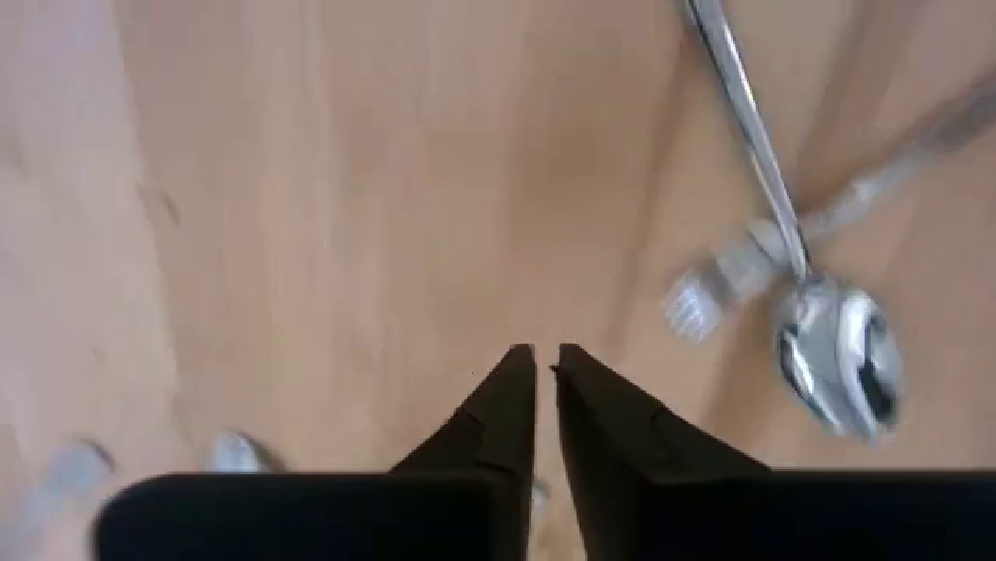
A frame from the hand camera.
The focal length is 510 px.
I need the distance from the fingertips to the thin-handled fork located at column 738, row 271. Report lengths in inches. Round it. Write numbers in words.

Four inches.

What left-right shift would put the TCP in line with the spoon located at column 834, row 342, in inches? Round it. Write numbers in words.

Four inches right.

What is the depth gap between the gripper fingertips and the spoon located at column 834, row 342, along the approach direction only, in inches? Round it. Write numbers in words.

Three inches.

